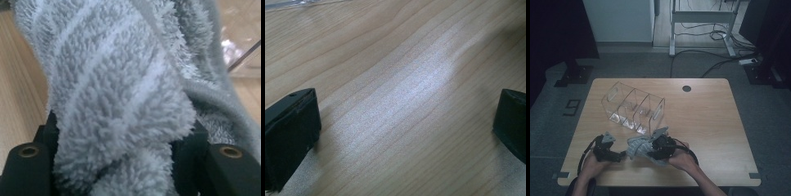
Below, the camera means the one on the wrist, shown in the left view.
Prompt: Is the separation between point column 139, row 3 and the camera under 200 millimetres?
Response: Yes.

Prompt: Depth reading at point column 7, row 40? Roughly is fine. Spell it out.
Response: One hundred seventy-six millimetres.

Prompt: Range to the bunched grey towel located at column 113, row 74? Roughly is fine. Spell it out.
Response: Seventy-two millimetres.

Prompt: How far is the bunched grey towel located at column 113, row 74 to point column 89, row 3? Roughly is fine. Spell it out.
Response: Twenty-six millimetres.

